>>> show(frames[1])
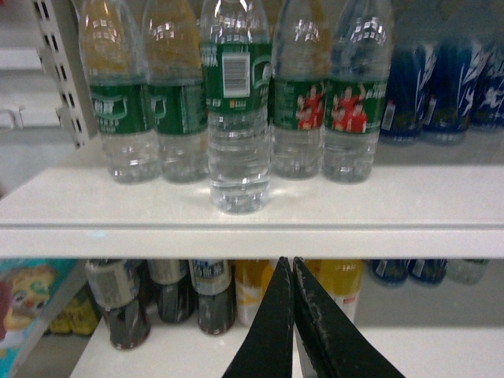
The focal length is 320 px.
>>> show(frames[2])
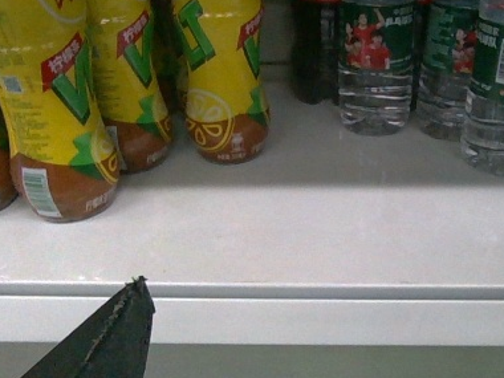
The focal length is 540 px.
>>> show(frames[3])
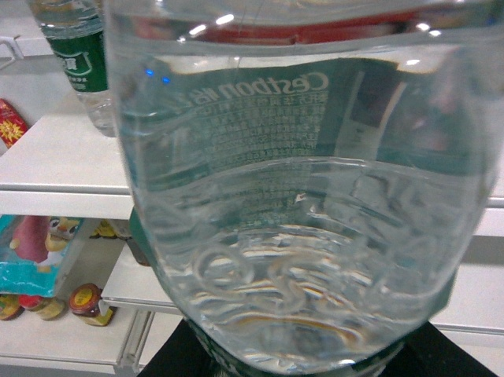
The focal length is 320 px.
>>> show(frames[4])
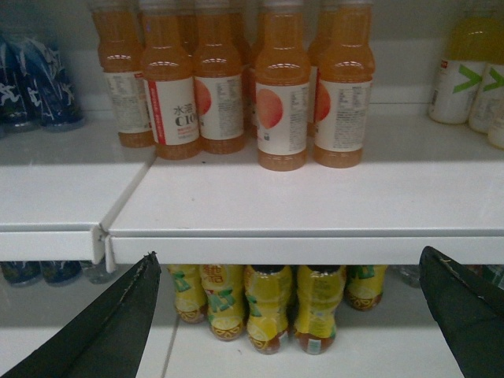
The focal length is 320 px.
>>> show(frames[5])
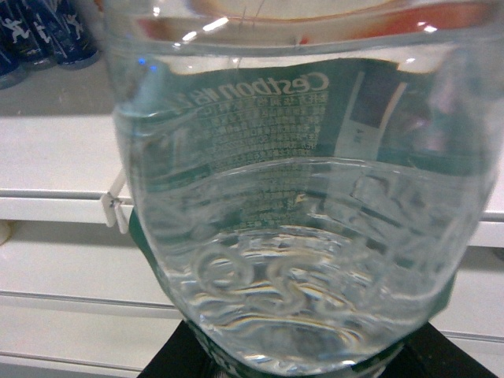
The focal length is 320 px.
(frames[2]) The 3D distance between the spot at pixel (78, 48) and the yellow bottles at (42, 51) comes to 24 mm.
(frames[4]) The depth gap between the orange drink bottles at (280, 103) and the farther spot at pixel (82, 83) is 195 mm.
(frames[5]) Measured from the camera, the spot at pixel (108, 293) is 564 mm away.
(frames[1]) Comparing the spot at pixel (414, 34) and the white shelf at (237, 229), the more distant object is the spot at pixel (414, 34).
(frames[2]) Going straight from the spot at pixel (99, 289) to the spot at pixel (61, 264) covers 34 mm.
